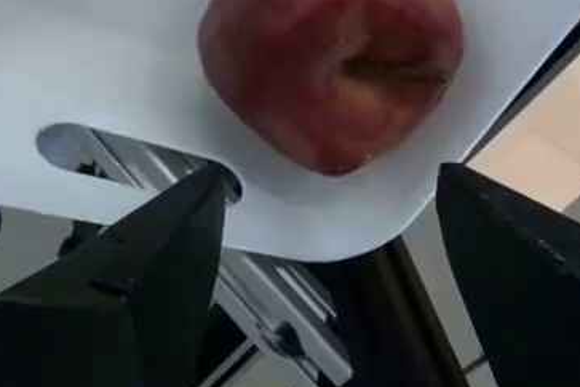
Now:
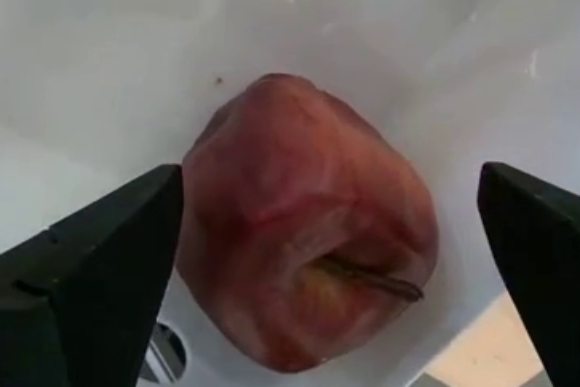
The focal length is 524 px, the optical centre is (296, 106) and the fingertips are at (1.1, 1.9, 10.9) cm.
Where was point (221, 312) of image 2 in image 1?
[264, 125]
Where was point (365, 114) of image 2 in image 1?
out of view
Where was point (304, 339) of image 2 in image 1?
[346, 142]
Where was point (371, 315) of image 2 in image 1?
[407, 110]
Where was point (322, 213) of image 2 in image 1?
[339, 13]
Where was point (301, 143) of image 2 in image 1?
out of view
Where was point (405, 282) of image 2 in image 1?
[435, 68]
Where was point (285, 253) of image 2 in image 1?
[312, 60]
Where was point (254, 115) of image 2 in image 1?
out of view
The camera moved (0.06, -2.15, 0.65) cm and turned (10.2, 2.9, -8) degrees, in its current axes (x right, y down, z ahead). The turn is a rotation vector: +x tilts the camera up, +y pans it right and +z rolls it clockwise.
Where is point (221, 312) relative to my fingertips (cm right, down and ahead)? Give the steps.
In image 1: (264, 125)
Lens distortion: small
With the camera's turn undone = (264, 125) rotated by (-10.2, -2.9, 8) degrees = (227, 213)
Parallax in y = 213 - 312 = -99 px
Pixels from centre = 213 - 106 = 107 px
Depth = (focal length × move down - pixels from centre × move ahead) / parallax = (524 × (-2.15) - 107 × 0.65) / (-99) = (-1126.6 - 69.55) / (-99) = -1196.15 / (-99) = 12.1 cm
Right of the camera = (x - centre x) × depth / focal length = (221 - 296) × 12.1 / 524 = -1.7 cm
Down from the camera = (y - centre y) × depth / focal length = (312 - 106) × 12.1 / 524 = 4.8 cm
Offset = (right, down, depth) - fingertips = (-1.7, 4.8, 12.1) - (1.1, 1.9, 10.9) = (-2.8, 2.9, 1.2) cm
Between the fingers? no
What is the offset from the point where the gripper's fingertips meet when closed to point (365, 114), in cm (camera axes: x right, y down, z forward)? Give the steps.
In image 1: out of view, so can't triangulate
Estimated depth ≈ 18.4 cm
Right of the camera = (x - centre x) × depth / focal length = (365 - 296) × 18.4 / 524 = 2.4 cm
Down from the camera = (y - centre y) × depth / focal length = (114 - 106) × 18.4 / 524 = 0.3 cm
Offset = (right, down, depth) - fingertips = (2.4, 0.3, 18.4) - (1.1, 1.9, 10.9) = (1.3, -1.6, 7.5) cm
Between the fingers? no
